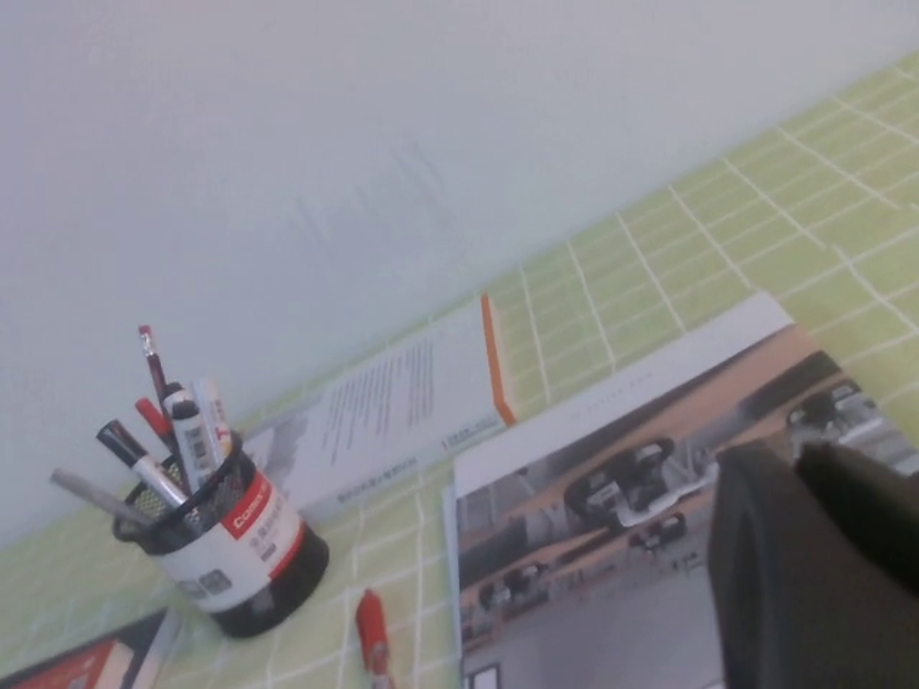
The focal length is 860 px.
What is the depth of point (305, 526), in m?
0.557
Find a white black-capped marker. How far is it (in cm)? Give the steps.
Position in the image: (198, 455)
Opposite edges: (182, 400), (206, 478)
Apparent size = √((206 - 182)² + (478 - 400)²) = 82 px
Actual size ≈ 4.7 cm
Distance = focal length × actual size / apparent size = 860 × 4.7 / 82 = 49.3 cm
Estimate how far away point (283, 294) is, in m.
0.821
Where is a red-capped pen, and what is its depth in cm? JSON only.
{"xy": [371, 623], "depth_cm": 46.3}
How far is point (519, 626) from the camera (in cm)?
39.4
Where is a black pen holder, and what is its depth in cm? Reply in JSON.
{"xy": [237, 549], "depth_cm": 50.6}
